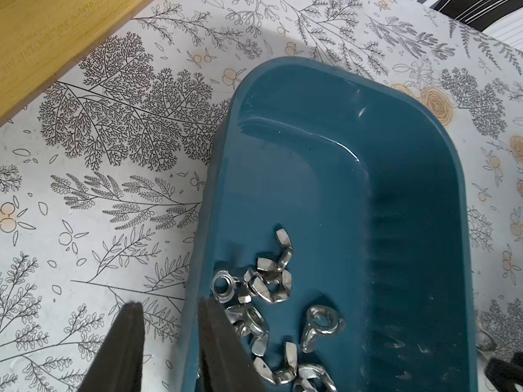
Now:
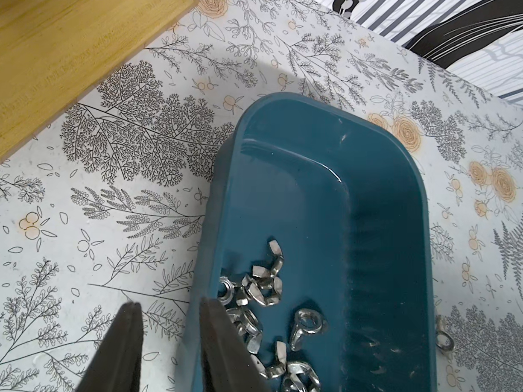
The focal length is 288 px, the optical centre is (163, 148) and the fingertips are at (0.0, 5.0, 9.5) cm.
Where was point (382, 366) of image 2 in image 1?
[408, 370]
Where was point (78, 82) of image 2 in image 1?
[55, 58]
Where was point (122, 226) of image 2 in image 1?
[109, 216]
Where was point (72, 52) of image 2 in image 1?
[49, 24]
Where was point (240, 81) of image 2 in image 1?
[242, 52]
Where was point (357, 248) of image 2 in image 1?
[379, 236]
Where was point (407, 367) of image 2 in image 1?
[439, 369]
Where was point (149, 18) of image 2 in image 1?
out of view
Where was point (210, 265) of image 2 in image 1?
[202, 258]
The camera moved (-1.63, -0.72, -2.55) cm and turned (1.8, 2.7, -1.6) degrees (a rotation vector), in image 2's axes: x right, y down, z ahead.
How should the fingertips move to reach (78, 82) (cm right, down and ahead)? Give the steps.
Same point in image 1: (55, 58)
Lens distortion: small
Without the rotation = (55, 58) rotated by (-1.8, -2.7, 1.6) degrees = (43, 63)
Shift in x = 43 - 78 = -35 px
Pixels from centre = 43 - 163 = -120 px
Depth = (focal length · move right - pixels from centre · move ahead) / shift = (288 · (-1.63) - (-120) · (-2.55)) / (-35) = (-469.44 - 306) / (-35) = -775.44 / (-35) = 22.2 cm
Right of the camera ≈ -6.6 cm
Down from the camera ≈ -4.8 cm
Offset = (right, down, depth) - fingertips = (-6.6, -4.8, 22.2) - (0.0, 5.0, 9.5) = (-6.6, -9.8, 12.7) cm
Would the fingertips close on that exact spot? no
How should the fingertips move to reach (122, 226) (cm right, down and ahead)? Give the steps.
Same point in image 1: (109, 216)
Lens distortion: small
Without the rotation = (109, 216) rotated by (-1.8, -2.7, 1.6) degrees = (92, 225)
Shift in x = 92 - 122 = -30 px
Pixels from centre = 92 - 163 = -71 px
Depth = (focal length · move right - pixels from centre · move ahead) / shift = (288 · (-1.63) - (-71) · (-2.55)) / (-30) = (-469.44 - 181.05) / (-30) = -650.49 / (-30) = 21.7 cm
Right of the camera ≈ -3.1 cm
Down from the camera ≈ 5.5 cm
Offset = (right, down, depth) - fingertips = (-3.1, 5.5, 21.7) - (0.0, 5.0, 9.5) = (-3.1, 0.5, 12.2) cm
Would the fingertips close on that exact spot? no
